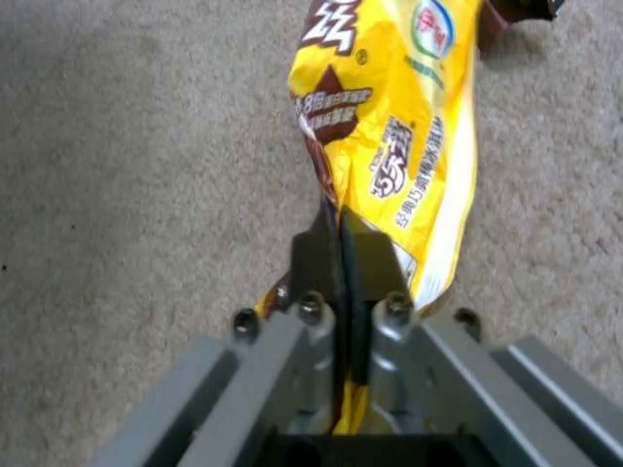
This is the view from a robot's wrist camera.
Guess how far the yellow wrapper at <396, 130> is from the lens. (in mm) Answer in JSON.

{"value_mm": 132}

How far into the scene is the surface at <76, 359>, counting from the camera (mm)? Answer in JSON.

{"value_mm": 126}

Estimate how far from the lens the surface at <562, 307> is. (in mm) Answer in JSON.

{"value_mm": 122}

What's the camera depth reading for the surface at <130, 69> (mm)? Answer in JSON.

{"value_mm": 172}

